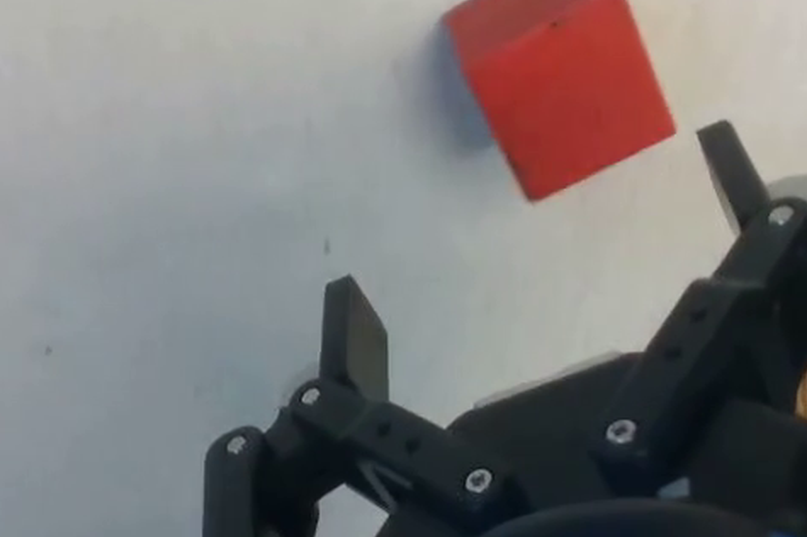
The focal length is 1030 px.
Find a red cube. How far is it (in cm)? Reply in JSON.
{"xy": [551, 53], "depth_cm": 29.1}
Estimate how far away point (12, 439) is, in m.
0.420
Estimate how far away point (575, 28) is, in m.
0.288
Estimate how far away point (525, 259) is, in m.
0.386
